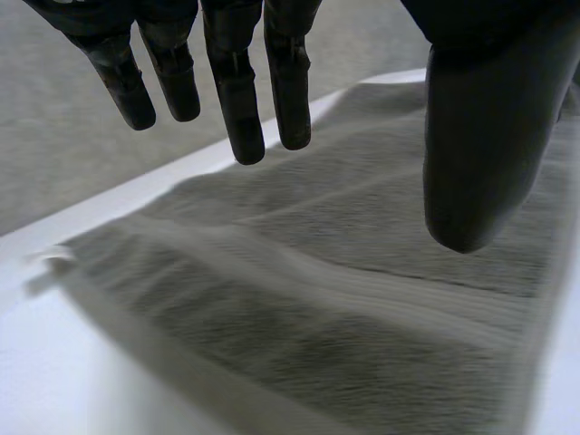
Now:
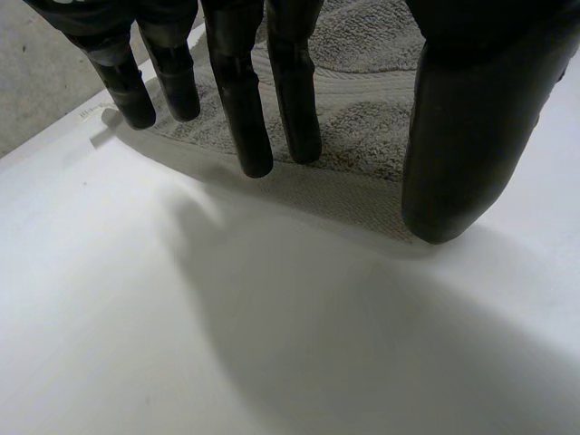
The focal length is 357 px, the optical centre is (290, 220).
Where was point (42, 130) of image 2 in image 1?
out of view
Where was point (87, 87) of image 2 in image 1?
[43, 206]
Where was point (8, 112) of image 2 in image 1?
out of view
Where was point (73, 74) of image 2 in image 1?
[31, 193]
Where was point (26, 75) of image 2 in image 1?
out of view
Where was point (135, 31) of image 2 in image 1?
[109, 160]
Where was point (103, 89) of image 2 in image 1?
[61, 210]
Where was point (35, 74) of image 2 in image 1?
out of view
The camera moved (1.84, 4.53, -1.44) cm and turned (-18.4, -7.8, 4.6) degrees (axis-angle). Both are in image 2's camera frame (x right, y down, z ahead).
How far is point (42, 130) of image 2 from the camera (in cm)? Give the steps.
In image 1: out of view, so can't triangulate
Depth by eye ≈ 56.5 cm
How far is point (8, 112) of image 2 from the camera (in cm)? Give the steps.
In image 1: out of view, so can't triangulate
Depth by eye ≈ 53.6 cm
